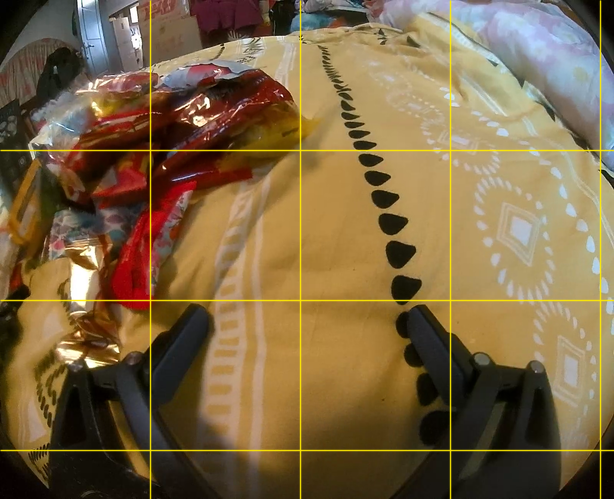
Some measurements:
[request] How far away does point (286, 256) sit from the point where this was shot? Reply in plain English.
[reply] About 11.9 cm from the camera.
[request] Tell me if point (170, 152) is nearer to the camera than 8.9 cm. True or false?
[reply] false
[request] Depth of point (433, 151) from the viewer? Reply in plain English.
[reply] That's 16.4 cm.
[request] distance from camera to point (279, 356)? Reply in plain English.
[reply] Approximately 9.0 cm.
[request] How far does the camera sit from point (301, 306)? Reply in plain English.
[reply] Roughly 10.3 cm.
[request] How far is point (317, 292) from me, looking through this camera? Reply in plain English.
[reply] It's roughly 10.6 cm from the lens.
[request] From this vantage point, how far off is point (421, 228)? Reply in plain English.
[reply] The depth is 12.2 cm.
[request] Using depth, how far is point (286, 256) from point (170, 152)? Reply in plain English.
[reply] The distance is about 11.2 cm.
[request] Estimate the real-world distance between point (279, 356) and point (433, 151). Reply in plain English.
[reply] Best guess: 18.7 cm.
